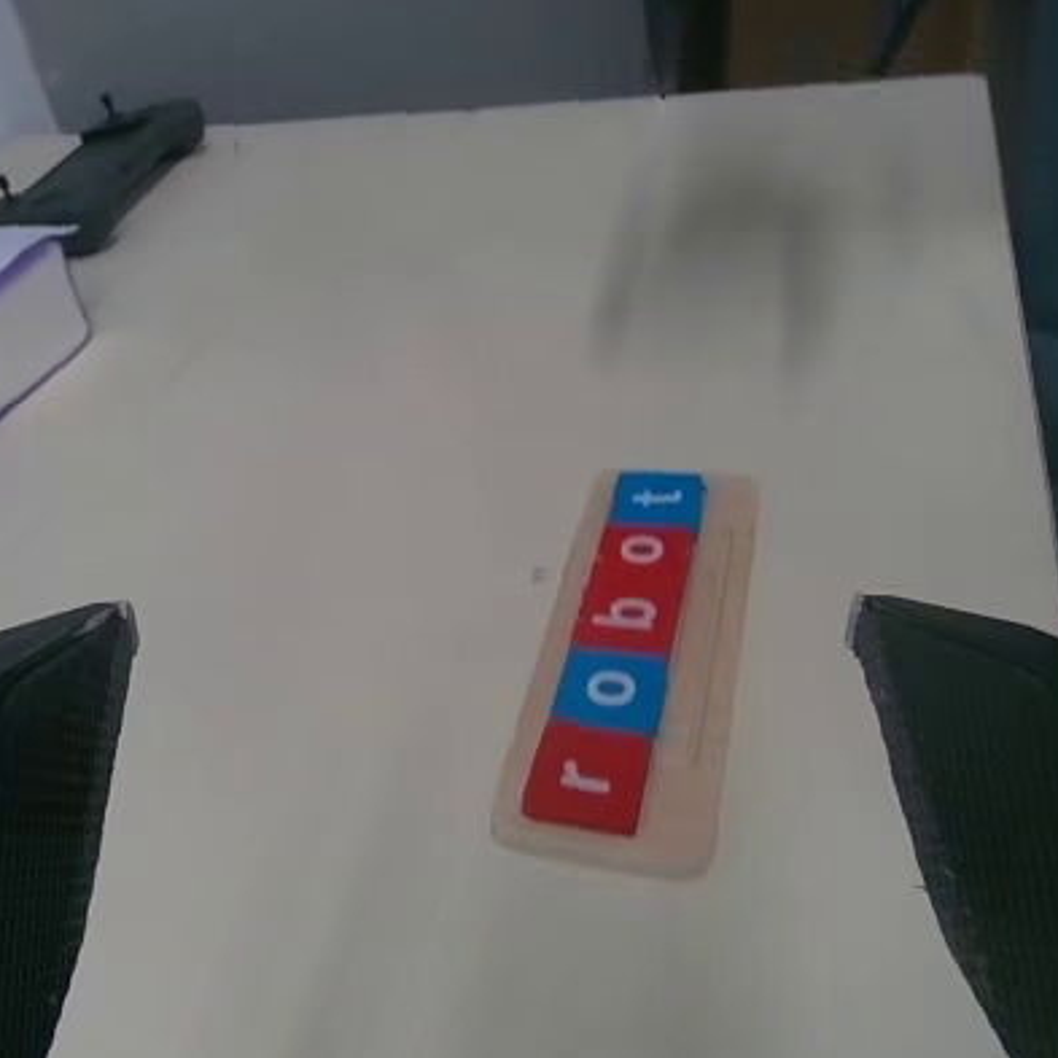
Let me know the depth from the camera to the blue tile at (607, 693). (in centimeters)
31.1cm
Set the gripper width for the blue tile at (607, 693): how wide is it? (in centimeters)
3.0cm
